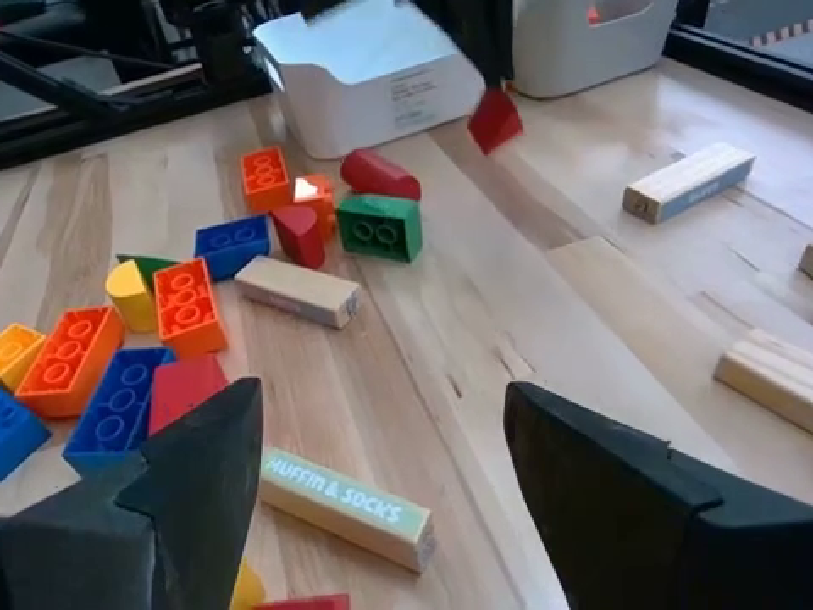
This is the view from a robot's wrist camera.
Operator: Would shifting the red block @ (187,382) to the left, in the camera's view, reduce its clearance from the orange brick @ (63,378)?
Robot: Yes.
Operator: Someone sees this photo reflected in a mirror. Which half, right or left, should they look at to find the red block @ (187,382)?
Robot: Right.
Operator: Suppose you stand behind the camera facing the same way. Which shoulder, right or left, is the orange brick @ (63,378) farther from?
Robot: Right.
